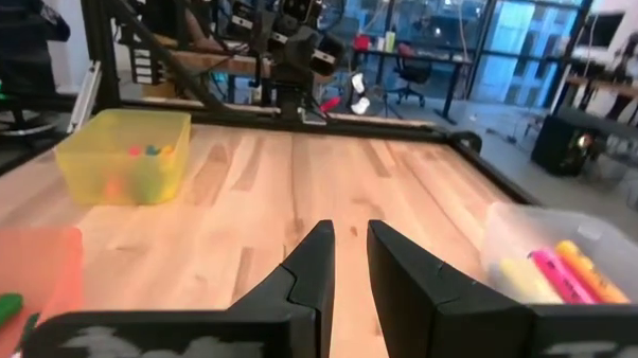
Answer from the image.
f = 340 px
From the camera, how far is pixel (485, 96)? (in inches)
196.4 inches.
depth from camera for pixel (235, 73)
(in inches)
64.8 inches.
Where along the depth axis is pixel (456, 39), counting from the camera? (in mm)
4736 millimeters.
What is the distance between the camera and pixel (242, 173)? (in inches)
20.8 inches.
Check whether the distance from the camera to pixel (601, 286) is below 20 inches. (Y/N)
Y.
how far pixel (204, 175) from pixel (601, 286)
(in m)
0.484 meters.
